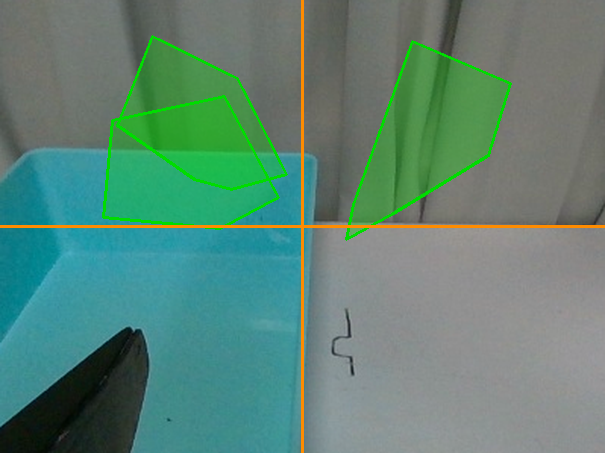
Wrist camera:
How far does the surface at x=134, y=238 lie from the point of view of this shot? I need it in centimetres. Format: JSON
{"estimate_cm": 55.4}
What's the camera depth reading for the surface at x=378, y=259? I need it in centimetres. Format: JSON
{"estimate_cm": 55.5}
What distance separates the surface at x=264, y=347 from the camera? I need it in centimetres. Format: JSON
{"estimate_cm": 45.8}
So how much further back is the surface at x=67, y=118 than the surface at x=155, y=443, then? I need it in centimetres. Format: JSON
{"estimate_cm": 14.6}
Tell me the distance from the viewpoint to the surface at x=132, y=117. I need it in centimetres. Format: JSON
{"estimate_cm": 53.2}
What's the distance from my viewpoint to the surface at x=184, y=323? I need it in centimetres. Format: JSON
{"estimate_cm": 48.2}
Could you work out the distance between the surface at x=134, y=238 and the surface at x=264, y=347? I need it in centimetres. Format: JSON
{"estimate_cm": 17.5}
